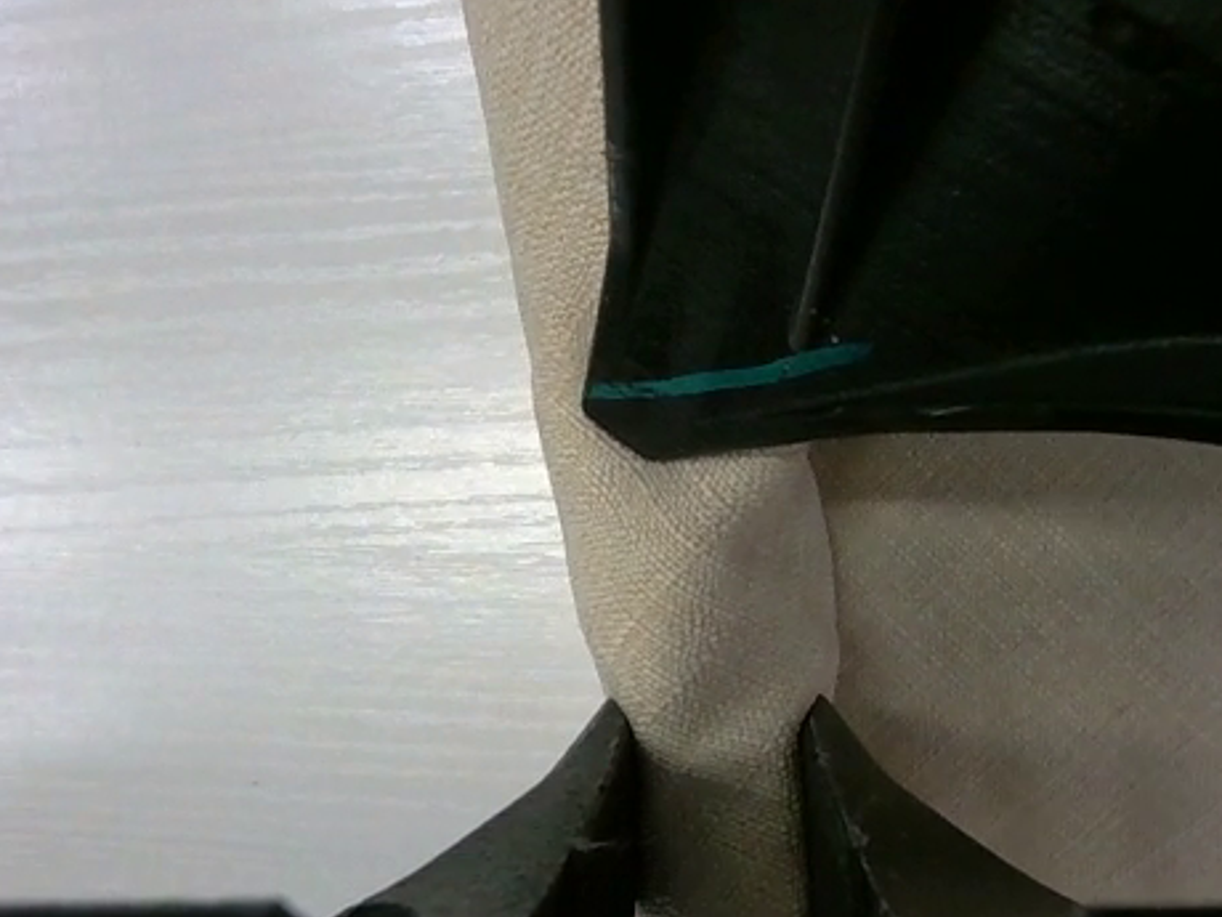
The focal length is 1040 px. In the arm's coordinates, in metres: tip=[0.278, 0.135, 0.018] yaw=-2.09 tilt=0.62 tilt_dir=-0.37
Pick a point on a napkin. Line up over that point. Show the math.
Napkin: pixel (710, 604)
Where the gripper would land: (717, 724)
Gap right in the image ≈ 0.002 m
Gap up in the image ≈ 0.023 m
Image right, in the arm's axes = (cos(yaw), sin(yaw)) = (cos(-2.09), sin(-2.09)) = (-0.496, -0.868)
Image up, in the arm's axes = (-sin(yaw), cos(yaw)) = (0.868, -0.496)
Move = gap right × image right + gap up × image up = 0.002 × (-0.496, -0.868) + 0.023 × (0.868, -0.496) = (0.019, -0.013) m
Goal = tip + move = (0.278, 0.135) + (0.019, -0.013) = (0.297, 0.122) m
Length of the move = √(0.019² + (-0.013)²) = 0.023 m
Lined up before the move (within 0.02 m)? 0.023 ≥ 0.02, so no
